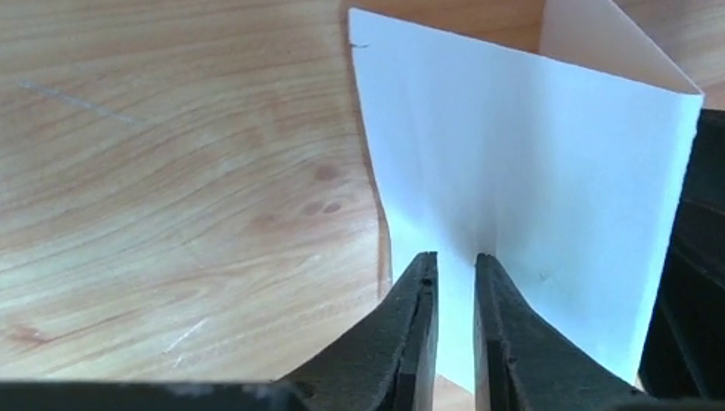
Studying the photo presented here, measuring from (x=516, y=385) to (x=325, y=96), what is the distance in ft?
0.293

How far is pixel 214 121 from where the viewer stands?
143mm

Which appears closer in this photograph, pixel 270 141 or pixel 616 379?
pixel 616 379

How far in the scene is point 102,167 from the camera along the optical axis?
14.1 cm

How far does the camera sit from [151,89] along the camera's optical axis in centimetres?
13.4

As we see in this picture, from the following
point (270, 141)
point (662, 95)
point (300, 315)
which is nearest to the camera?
point (662, 95)

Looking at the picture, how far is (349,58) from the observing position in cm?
14.3

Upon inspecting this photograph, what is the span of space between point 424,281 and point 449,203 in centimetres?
3.3

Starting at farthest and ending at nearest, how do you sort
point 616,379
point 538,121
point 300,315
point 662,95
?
point 300,315 → point 538,121 → point 662,95 → point 616,379

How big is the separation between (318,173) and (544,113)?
0.203ft

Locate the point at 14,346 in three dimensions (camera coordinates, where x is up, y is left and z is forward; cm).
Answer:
(-3.3, 8.0, 16.2)

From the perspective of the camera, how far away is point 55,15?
12.0 centimetres

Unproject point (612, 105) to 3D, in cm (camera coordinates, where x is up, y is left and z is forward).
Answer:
(1.8, -4.4, 10.7)

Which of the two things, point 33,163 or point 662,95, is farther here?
point 33,163

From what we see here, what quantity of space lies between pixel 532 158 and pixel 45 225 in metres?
0.103

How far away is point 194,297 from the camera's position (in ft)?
0.562

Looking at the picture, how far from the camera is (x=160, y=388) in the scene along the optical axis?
0.036 m

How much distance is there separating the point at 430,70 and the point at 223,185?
0.055 m

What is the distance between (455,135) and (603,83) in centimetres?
3.9

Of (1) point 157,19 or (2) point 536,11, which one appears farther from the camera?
(2) point 536,11

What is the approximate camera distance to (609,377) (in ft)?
0.255

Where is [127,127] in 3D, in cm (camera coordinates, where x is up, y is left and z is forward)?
(1.6, 4.7, 13.7)

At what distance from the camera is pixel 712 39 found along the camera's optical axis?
0.173m
